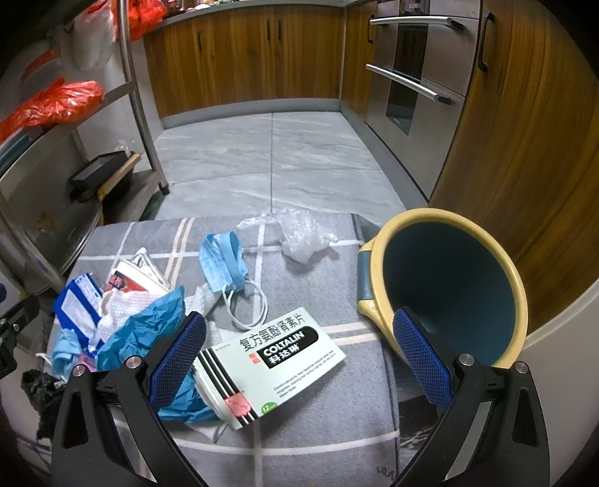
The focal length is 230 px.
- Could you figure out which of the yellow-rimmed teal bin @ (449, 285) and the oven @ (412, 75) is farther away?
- the oven
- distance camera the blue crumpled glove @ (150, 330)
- 15.0cm
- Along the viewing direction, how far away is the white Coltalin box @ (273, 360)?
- 17.5cm
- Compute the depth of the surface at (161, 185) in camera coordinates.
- 72.3cm
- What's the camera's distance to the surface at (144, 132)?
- 55.7cm
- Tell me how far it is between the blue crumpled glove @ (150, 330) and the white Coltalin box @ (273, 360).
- 10.7cm
